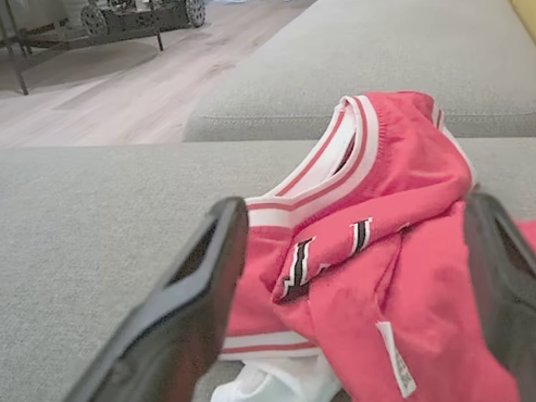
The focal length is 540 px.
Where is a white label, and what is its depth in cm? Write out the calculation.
Location: (386, 329)
Opposite edges: (381, 322), (410, 393)
Apparent span = sqrt((410 - 381)^2 + (393 - 322)^2) = 77 px
True span: about 2.8 cm
Depth = focal length * true span / apparent span = 540 * 2.8 / 77 = 19.6 cm
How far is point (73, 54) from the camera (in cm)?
270.3
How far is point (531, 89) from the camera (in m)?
0.73
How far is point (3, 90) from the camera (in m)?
2.23
